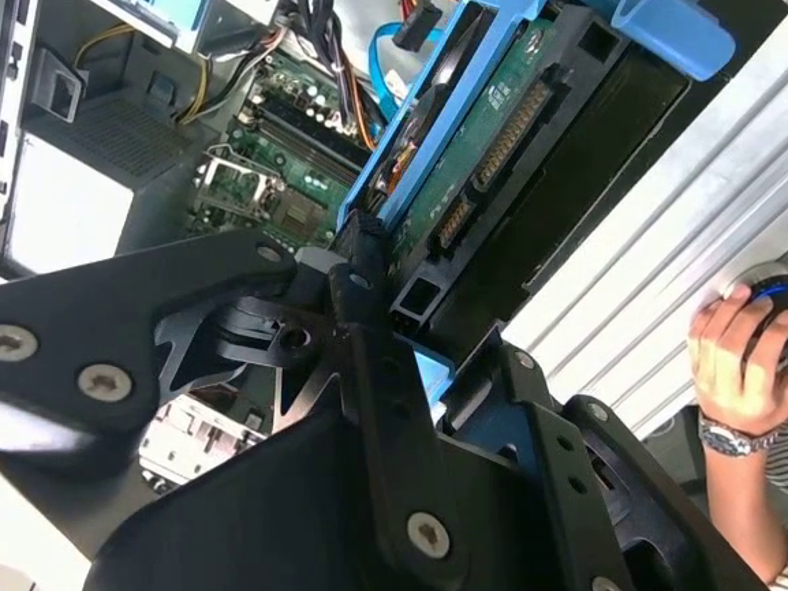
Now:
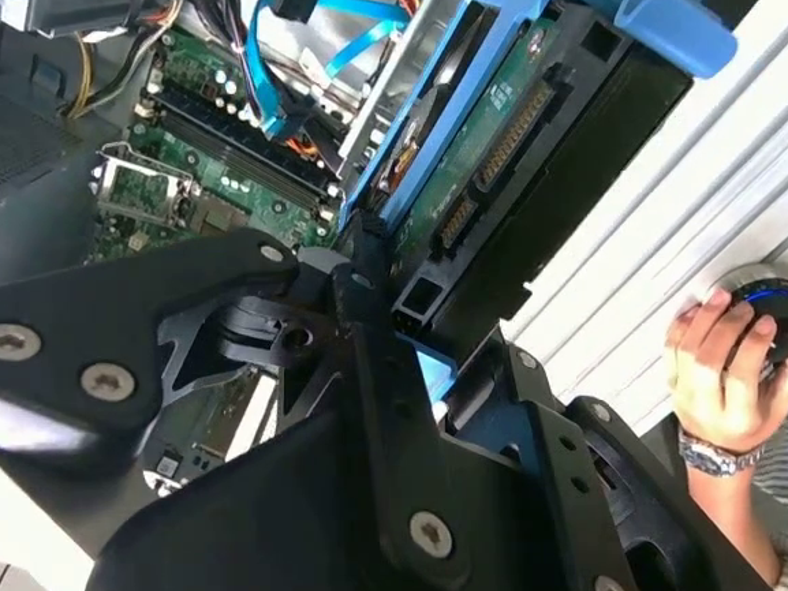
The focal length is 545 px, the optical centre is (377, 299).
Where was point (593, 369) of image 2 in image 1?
[623, 357]
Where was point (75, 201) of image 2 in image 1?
[175, 195]
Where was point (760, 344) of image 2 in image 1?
[779, 334]
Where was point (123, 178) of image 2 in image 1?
[219, 175]
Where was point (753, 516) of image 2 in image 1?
[765, 499]
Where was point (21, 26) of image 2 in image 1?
[189, 50]
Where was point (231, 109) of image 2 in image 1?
[319, 118]
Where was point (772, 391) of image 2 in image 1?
[785, 381]
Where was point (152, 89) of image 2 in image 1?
[256, 100]
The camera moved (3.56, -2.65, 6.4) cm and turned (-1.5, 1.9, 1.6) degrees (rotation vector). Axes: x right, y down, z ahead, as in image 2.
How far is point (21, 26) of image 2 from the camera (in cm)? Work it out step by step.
In image 1: (189, 50)
Lens distortion: small
Corrected for the turn = (189, 50) rotated by (1.5, -1.9, -1.6) degrees = (159, 35)
Parallax in x = 159 - 21 = 138 px
Pixels from centre = 159 - 377 = -218 px
Depth = (focal length * move right - pixels from centre * move ahead) / parallax = (545 * 3.56 - (-218) * 6.4) / 138 = (1940.2 - (-1395.2)) / 138 = 3335.4 / 138 = 24.2 cm
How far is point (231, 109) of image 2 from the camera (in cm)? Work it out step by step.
In image 1: (319, 118)
Lens distortion: small
Corrected for the turn = (319, 118) rotated by (1.5, -1.9, -1.6) degrees = (295, 103)
Parallax in x = 295 - 231 = 64 px
Pixels from centre = 295 - 377 = -82 px
Depth = (focal length * move right - pixels from centre * move ahead) / parallax = (545 * 3.56 - (-82) * 6.4) / 64 = (1940.2 - (-524.8)) / 64 = 2465 / 64 = 38.5 cm
